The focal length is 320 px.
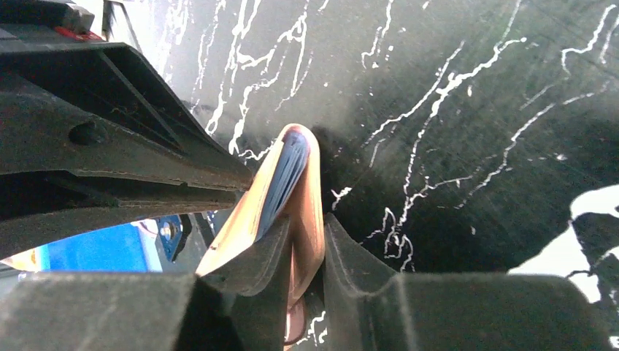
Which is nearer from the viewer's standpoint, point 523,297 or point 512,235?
point 523,297

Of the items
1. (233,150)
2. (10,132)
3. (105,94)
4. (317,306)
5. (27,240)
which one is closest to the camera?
(10,132)

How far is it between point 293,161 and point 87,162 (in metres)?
0.08

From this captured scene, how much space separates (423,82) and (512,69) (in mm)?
29

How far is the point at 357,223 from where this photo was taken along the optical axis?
0.476ft

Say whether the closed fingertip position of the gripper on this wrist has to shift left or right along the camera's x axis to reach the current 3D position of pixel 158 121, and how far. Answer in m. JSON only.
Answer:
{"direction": "left", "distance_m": 0.057}

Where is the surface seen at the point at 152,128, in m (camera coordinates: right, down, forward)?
(-0.062, -0.020, 0.124)

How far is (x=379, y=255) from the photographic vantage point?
9.3 centimetres

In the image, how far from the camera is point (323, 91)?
155 mm

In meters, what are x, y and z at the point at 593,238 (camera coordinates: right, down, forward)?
(0.076, 0.016, 0.083)

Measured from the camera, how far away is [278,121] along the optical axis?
0.18 meters

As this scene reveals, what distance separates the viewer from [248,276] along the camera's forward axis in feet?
0.27

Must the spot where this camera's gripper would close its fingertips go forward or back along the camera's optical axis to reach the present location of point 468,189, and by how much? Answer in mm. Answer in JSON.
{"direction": "back", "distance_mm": 42}

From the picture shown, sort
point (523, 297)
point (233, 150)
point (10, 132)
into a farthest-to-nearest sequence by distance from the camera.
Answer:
point (233, 150)
point (10, 132)
point (523, 297)

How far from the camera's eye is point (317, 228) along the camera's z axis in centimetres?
13.6

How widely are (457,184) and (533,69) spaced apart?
4.1 centimetres

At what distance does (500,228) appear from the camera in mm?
100

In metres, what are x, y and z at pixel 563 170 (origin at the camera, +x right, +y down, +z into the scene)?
(0.070, -0.002, 0.087)

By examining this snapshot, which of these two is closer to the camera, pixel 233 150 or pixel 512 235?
pixel 512 235

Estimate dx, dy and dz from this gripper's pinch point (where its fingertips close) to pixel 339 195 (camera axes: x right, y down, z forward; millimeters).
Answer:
(16, -11, 4)

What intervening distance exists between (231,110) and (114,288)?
0.672 ft

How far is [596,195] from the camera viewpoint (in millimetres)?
82

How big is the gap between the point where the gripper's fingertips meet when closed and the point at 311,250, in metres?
0.02

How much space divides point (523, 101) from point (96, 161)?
0.422 ft

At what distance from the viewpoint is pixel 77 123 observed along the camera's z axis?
8.3cm

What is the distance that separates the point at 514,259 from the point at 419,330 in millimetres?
80

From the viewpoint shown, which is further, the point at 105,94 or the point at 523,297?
the point at 105,94
